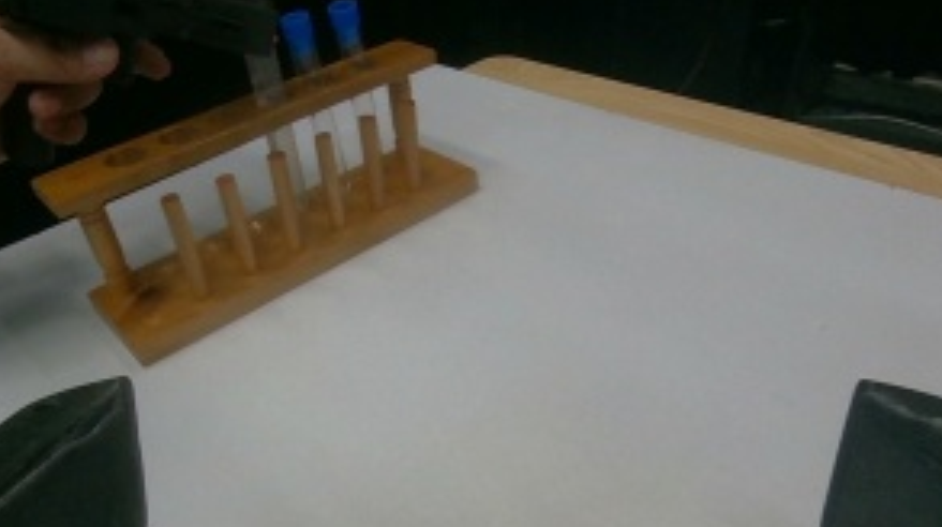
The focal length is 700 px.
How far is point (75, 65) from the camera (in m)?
0.325
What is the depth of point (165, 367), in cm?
35.7
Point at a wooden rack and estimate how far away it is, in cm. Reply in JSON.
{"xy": [168, 300], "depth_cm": 37.6}
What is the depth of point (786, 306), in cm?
34.5
